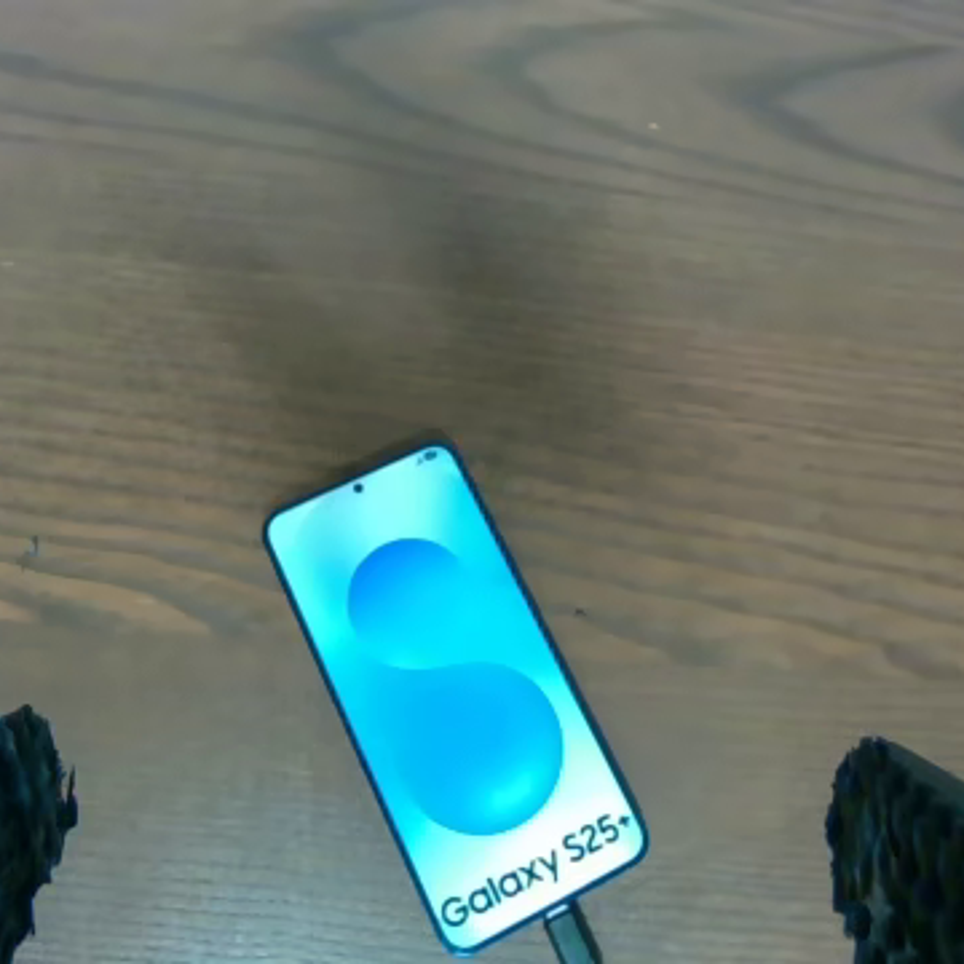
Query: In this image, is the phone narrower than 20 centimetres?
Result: yes
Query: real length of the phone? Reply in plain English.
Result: Around 15.5 centimetres, longest side.
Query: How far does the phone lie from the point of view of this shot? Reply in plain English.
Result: Roughly 28.2 centimetres.
